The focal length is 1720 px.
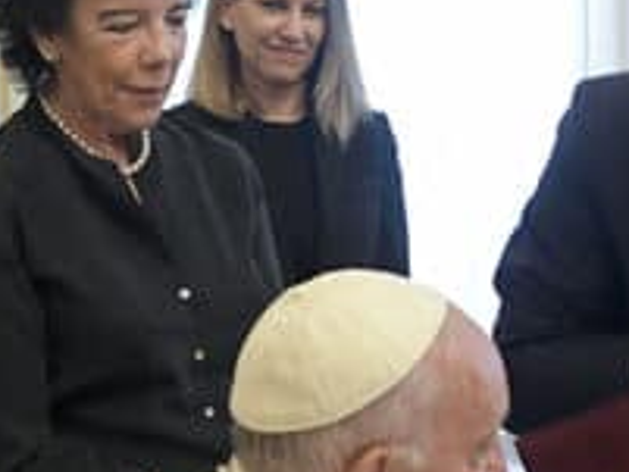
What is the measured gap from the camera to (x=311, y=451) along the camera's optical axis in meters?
1.29

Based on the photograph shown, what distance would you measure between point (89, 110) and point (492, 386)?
0.82 metres

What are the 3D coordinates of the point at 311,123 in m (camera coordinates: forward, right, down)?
(3.24, 0.00, -0.21)

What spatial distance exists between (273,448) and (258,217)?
89 centimetres

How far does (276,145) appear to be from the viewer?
322 centimetres

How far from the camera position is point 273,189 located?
3.20 meters

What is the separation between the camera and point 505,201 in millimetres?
6417

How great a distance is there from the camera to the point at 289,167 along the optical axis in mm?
3210

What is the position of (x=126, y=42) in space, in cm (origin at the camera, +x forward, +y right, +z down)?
(194, -21, -22)

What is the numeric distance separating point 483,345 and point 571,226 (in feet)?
1.57

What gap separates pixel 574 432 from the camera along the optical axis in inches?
56.0

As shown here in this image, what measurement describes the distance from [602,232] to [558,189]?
0.22 ft

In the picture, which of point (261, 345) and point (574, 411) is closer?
point (261, 345)

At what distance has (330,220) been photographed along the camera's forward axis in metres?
3.19

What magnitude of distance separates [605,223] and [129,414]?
57cm

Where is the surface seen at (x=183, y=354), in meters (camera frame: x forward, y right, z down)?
(1.94, -0.15, 0.13)

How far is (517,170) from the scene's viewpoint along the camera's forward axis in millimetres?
6413

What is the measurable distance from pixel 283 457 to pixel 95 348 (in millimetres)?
637

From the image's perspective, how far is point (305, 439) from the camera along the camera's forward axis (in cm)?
129
